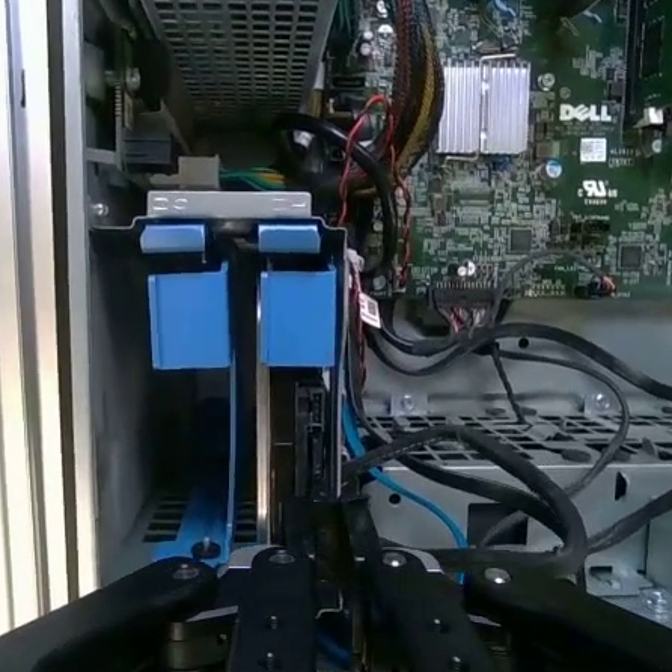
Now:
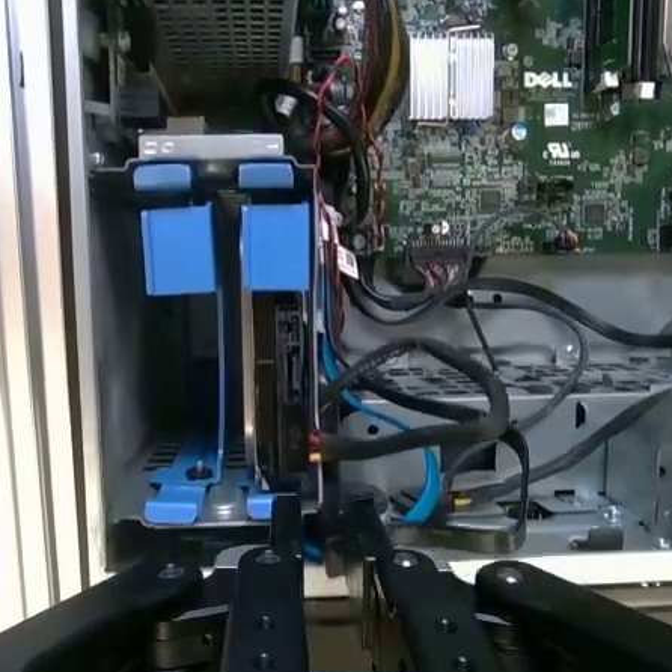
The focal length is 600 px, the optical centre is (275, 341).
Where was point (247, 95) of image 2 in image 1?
[265, 126]
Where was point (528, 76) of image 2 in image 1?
[564, 108]
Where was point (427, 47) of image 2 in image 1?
[457, 76]
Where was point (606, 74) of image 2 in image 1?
[650, 110]
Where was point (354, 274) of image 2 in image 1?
[376, 323]
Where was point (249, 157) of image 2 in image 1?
[271, 217]
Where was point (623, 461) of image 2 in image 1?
[668, 540]
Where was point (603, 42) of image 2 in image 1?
[647, 75]
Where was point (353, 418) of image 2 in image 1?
[373, 486]
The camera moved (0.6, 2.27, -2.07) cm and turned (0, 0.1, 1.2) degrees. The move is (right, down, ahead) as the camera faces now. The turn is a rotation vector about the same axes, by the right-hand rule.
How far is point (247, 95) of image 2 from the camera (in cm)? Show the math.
Same point in image 1: (265, 126)
Lens distortion: small
Without the rotation = (265, 126) rotated by (0, -0.1, -1.2) degrees = (259, 126)
Shift in y = 126 − 95 = 31 px
Pixels from centre = 126 − 341 = -215 px
Depth = (focal length × move down − pixels from centre × move ahead) ÷ shift = (600 × 2.27 − (-215) × (-2.07)) ÷ 31 = (1362 − 445.05) ÷ 31 = 916.95 ÷ 31 = 29.6 cm
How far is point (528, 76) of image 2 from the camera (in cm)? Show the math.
Same point in image 1: (564, 108)
Lens distortion: small
Without the rotation = (564, 108) rotated by (0, -0.1, -1.2) degrees = (558, 102)
Shift in x = 558 − 528 = 30 px
Pixels from centre = 558 − 275 = 283 px
Depth = (focal length × move right − pixels from centre × move ahead) ÷ shift = (600 × 0.6 − 283 × (-2.07)) ÷ 30 = (360 − (-585.81)) ÷ 30 = 945.81 ÷ 30 = 31.5 cm
